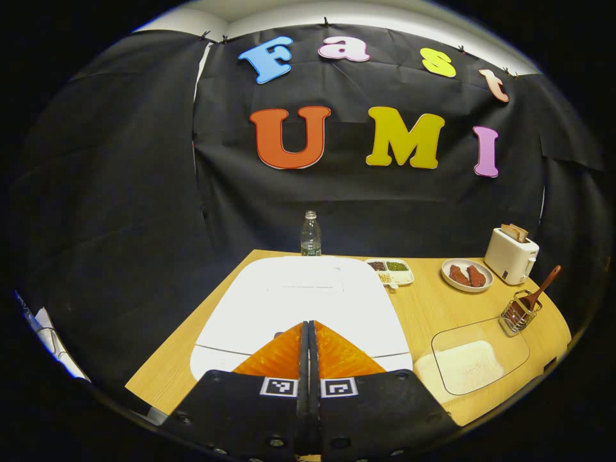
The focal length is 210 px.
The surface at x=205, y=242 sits 33.7in from the camera.
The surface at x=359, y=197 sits 29.9in from the camera.
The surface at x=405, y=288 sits 19.2in from the camera.
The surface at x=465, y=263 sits 21.1in from the camera.
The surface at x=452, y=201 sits 28.1in from the camera.
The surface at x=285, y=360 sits 3.6in from the camera.
